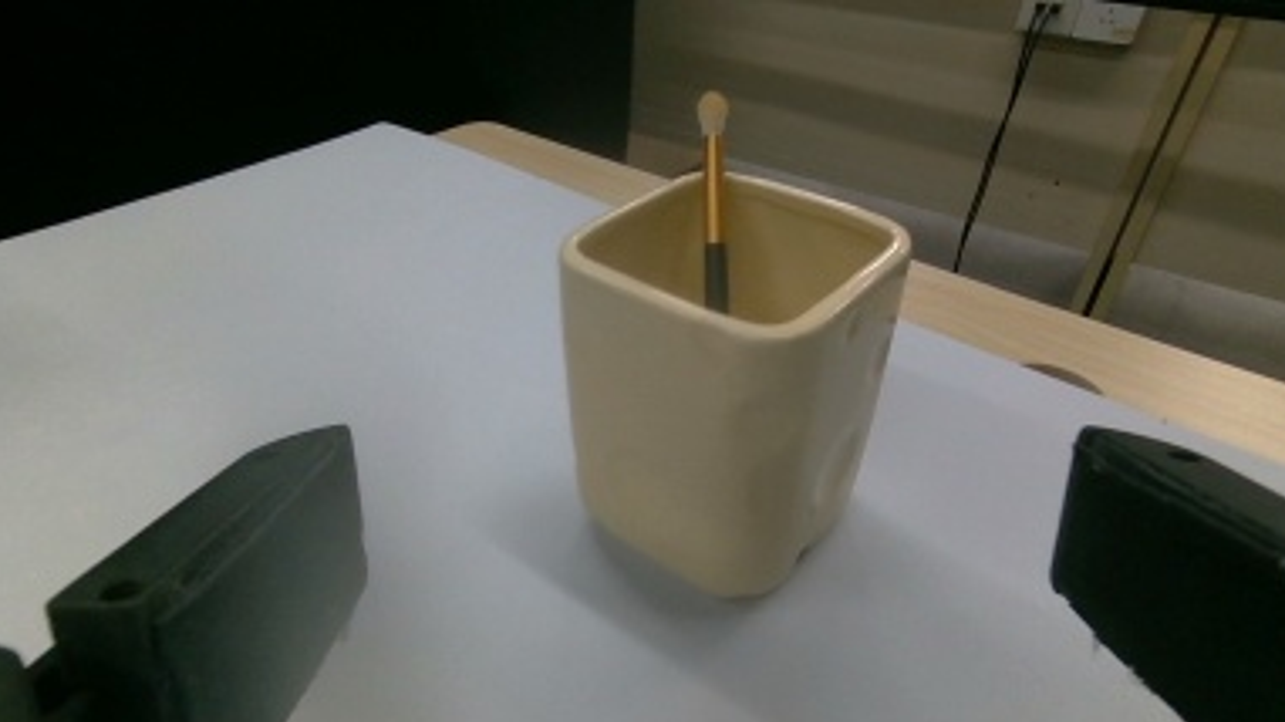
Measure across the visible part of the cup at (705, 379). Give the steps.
Physical size ≈ 13.2 cm
Edge pixels: (662, 565), (753, 177)
Size in the image = √((753 − 662)² + (565 − 177)²) = 399 px
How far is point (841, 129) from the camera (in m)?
1.463
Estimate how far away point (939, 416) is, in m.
0.318
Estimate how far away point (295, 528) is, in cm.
7.4
